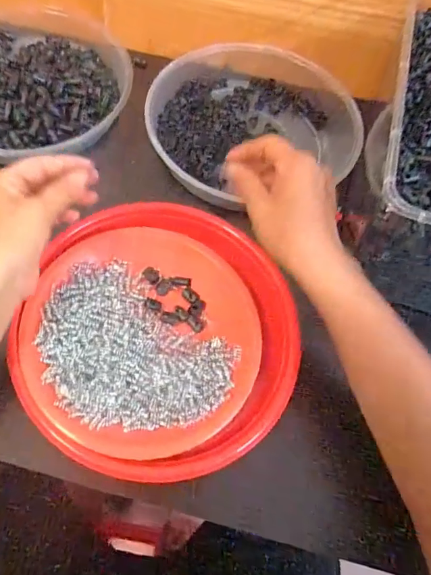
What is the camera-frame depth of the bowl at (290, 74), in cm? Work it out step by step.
Edges: (144, 124), (363, 124)
Real size across the line of sight ≈ 24.6 cm
Size in the image = 363 - 144 = 219 px
Focal length ≈ 430 px
Depth = focal length * real size / size in the image = 430 * 24.6 / 219 = 48.3 cm
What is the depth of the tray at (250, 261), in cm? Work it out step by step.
Edges: (7, 342), (300, 342)
Real size across the line of sight ≈ 25.4 cm
Size in the image = 300 - 7 = 293 px
Depth = focal length * real size / size in the image = 430 * 25.4 / 293 = 37.3 cm
